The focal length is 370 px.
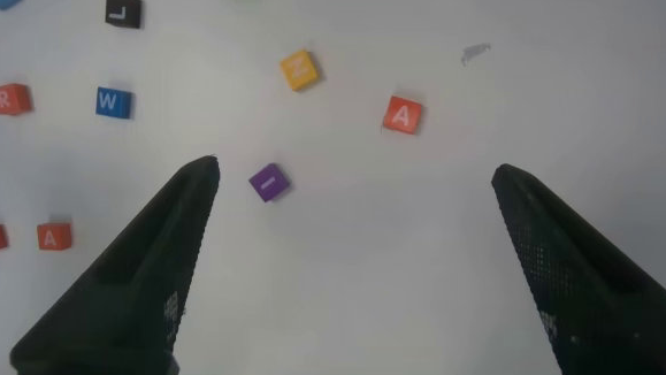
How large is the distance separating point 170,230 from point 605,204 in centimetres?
40.0

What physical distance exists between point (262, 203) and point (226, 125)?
0.09 meters

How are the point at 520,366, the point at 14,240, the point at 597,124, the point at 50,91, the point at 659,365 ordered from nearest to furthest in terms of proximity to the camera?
the point at 659,365
the point at 597,124
the point at 520,366
the point at 50,91
the point at 14,240

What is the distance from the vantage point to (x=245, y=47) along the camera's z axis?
37.9cm

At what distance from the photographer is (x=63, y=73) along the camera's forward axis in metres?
0.41

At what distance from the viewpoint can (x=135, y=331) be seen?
7.2 cm

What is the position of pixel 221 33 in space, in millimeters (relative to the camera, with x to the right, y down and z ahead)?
(-115, -157, 380)

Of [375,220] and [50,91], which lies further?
[50,91]

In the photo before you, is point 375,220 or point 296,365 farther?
point 296,365

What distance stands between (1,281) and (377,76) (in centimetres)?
51.6

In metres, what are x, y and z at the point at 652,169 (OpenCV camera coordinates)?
(0.296, -0.017, 0.348)

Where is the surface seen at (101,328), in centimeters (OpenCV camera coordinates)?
(-4.3, 2.6, 6.7)

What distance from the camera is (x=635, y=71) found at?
339mm

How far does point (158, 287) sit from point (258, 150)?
0.32m

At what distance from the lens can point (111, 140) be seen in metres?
0.41

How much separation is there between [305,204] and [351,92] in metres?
0.12

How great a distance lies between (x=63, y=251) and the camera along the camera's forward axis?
1.430 feet

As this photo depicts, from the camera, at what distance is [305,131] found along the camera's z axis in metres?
0.38

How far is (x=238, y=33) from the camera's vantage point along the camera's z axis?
1.240ft

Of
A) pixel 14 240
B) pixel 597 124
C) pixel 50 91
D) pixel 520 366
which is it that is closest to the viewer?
pixel 597 124

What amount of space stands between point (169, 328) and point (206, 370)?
40.3 cm

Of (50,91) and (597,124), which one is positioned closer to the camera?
(597,124)

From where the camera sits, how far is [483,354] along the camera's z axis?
15.33 inches
